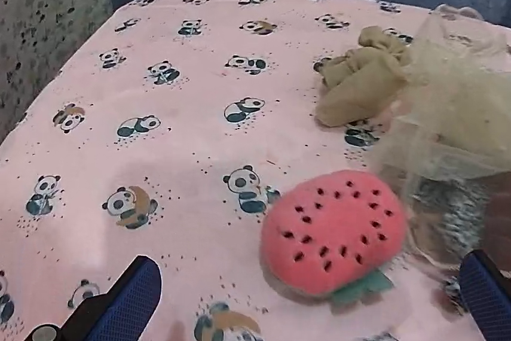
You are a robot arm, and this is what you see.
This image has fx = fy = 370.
> Which way does the pink watermelon plush at [332, 231] have to go in the picture to reach the beige sock at [359, 82]? Up or down?
up
> what sideways direction should the beige sock at [359, 82] move in to be centred in the image horizontally?
left
> From this view, does the pink watermelon plush at [332, 231] appear narrower than 10 centimeters?
yes
